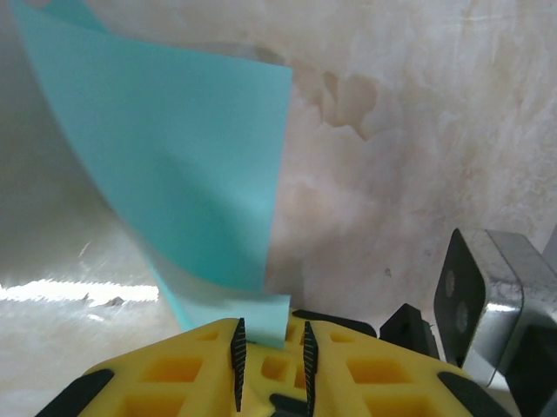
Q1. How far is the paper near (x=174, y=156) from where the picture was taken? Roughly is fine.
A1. 11 cm

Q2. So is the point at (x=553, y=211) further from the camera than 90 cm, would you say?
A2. no

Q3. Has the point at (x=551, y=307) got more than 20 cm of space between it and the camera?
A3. no

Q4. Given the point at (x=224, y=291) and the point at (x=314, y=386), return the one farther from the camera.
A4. the point at (x=224, y=291)

